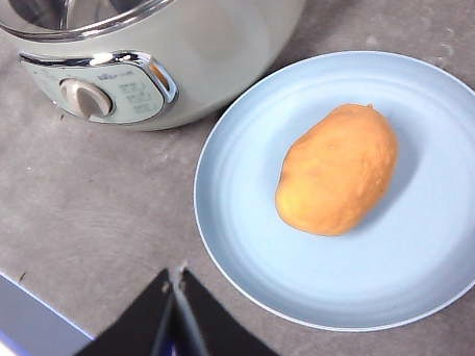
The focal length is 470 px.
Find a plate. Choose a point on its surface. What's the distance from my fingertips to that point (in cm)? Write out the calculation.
Where the fingertips would meet: at (174, 280), depth ≈ 13.4 cm
Plate: at (448, 254), depth ≈ 28.8 cm
Ahead = object depth − fingertip depth = 28.8 − 13.4 = 15.4 cm
Right of the fingertips ≈ 16.7 cm
Down from the fingertips ≈ 1.3 cm
Total distance = √(ahead² + right² + down²) = √(15.4² + 16.7² + 1.3²) = 22.8 cm
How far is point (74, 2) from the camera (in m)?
0.437
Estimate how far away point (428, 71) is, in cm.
32.1
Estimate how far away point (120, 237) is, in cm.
38.4
